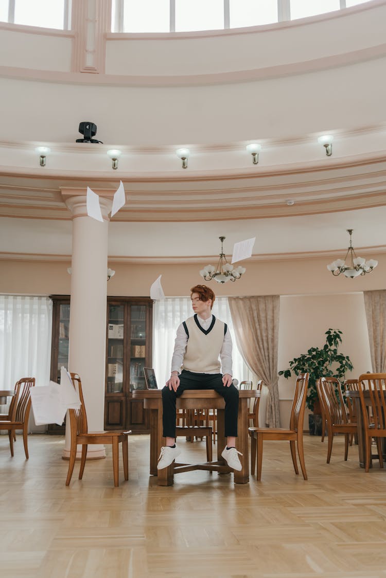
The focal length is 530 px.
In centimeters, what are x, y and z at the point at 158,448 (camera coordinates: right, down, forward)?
(-27, 127, 421)

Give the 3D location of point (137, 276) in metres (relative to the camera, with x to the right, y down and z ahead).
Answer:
(-1.04, -0.22, 9.87)

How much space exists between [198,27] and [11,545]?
5934 millimetres

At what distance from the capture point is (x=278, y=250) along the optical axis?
9.22 meters

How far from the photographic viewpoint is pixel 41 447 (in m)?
7.18

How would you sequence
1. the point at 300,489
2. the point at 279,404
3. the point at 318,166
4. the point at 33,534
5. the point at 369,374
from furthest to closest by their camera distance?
1. the point at 279,404
2. the point at 318,166
3. the point at 369,374
4. the point at 300,489
5. the point at 33,534

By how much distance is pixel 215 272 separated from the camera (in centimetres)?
831

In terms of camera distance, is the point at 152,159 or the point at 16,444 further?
the point at 16,444

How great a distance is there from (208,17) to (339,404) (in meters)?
4.81

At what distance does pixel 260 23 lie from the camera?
247 inches

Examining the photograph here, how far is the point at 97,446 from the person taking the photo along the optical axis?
18.6 ft

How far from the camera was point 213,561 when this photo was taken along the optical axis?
2.19 m

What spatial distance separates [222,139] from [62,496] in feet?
13.0

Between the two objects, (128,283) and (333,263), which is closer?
(333,263)

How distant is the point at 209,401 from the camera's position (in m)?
3.99

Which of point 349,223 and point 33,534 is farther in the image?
point 349,223

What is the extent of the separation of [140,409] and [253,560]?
743cm

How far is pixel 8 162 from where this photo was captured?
577cm

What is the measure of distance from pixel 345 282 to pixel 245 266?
180 centimetres

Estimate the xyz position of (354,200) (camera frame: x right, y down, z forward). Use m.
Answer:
(1.95, -1.07, 6.41)

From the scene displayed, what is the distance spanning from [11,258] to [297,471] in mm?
6859

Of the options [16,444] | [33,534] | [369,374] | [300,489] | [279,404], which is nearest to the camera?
[33,534]

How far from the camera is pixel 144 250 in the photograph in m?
9.17
